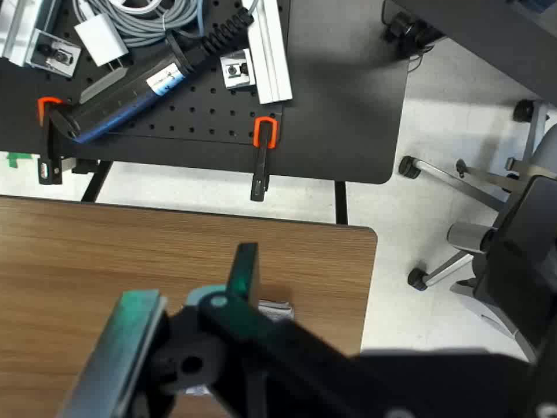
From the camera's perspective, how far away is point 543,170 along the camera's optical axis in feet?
2.798

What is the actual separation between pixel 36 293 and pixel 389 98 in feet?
2.081

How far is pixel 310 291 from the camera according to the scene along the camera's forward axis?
0.689 meters

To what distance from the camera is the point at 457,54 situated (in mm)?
1211

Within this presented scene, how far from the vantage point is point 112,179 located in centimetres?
135.0

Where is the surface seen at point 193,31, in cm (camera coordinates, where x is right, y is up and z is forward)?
(-11.5, 24.1, 58.9)

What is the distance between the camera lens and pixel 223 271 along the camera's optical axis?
0.690m

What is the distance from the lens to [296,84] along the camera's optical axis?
611 mm

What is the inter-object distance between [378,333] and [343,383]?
146.0 cm

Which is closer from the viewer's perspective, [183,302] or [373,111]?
[373,111]

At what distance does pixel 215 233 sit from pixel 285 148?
0.566ft

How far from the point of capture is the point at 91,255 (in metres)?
0.694

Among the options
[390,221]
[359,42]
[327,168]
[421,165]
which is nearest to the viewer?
[359,42]

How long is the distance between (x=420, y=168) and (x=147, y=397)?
1240 mm

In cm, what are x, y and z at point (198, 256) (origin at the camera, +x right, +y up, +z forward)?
(-12.6, -7.6, 68.6)

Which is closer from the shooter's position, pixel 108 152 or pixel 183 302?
pixel 108 152

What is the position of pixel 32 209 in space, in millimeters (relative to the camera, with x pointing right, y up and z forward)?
(-377, -2, 681)

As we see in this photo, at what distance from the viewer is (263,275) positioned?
0.687 metres

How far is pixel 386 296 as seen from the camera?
1.405 metres

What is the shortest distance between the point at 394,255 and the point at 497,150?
1.496 feet

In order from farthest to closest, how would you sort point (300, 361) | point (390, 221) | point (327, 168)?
point (390, 221)
point (327, 168)
point (300, 361)

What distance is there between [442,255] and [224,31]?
1079 mm

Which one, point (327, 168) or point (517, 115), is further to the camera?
point (517, 115)
